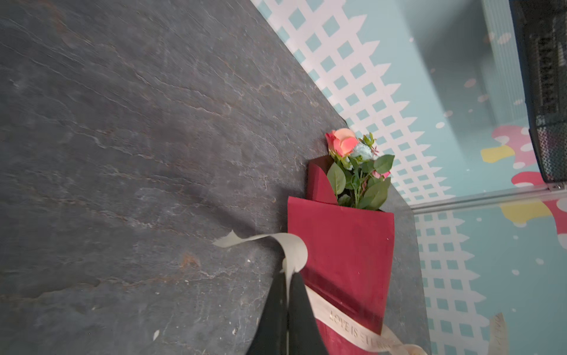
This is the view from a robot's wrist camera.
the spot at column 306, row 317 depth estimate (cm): 6.7
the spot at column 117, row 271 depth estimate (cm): 16.8
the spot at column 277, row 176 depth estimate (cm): 33.1
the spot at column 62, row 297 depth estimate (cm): 14.5
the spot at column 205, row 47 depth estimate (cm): 29.4
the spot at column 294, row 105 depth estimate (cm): 41.9
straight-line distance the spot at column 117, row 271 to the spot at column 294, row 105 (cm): 36.4
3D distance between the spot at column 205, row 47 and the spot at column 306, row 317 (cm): 34.0
